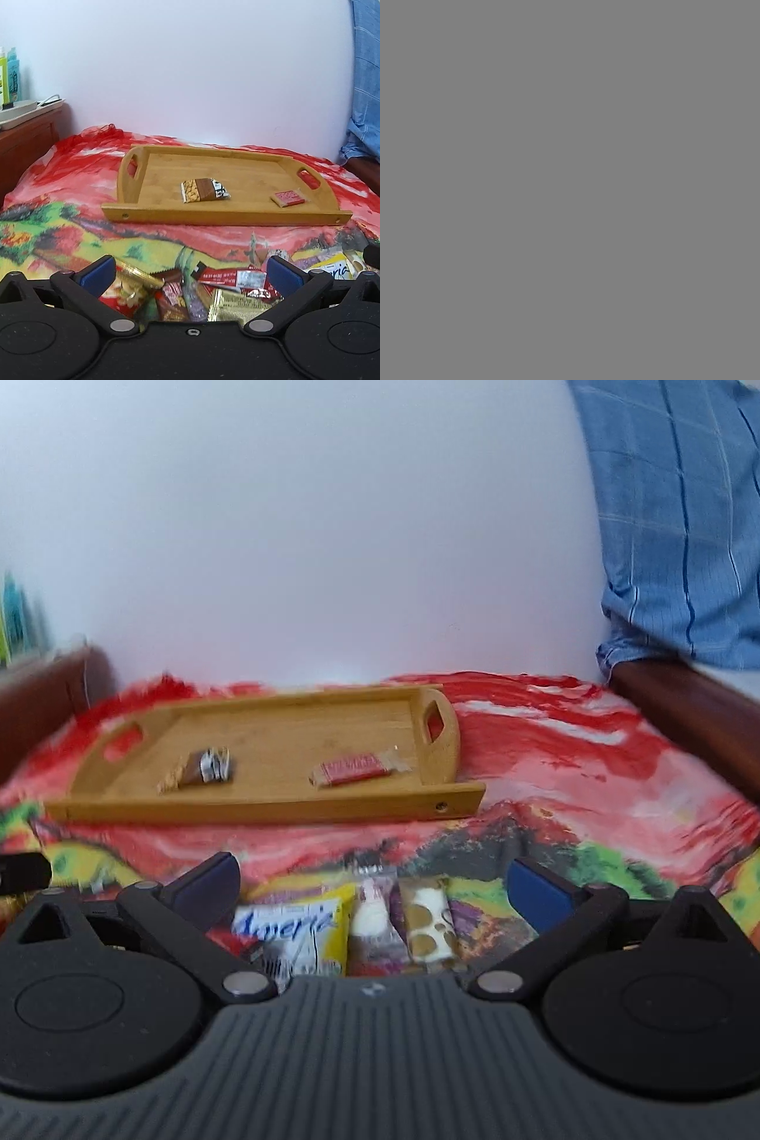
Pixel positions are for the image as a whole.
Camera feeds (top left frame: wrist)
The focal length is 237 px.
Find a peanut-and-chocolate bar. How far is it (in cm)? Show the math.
Position in the image: (205, 190)
Endpoints: (181, 192), (224, 188)
Apparent span = √((224 − 181)² + (192 − 188)²) = 43 px
Real span ≈ 6.6 cm
Distance from the camera = focal length × real span ÷ apparent span = 237 × 6.6 ÷ 43 = 36.4 cm
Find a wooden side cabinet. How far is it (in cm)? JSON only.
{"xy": [5, 149], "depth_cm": 36.0}
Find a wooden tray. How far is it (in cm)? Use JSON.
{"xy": [226, 215], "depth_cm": 30.5}
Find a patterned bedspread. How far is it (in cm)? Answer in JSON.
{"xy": [45, 235], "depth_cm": 27.1}
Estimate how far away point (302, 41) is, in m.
0.56
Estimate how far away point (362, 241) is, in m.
0.30
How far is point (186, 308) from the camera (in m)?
0.21
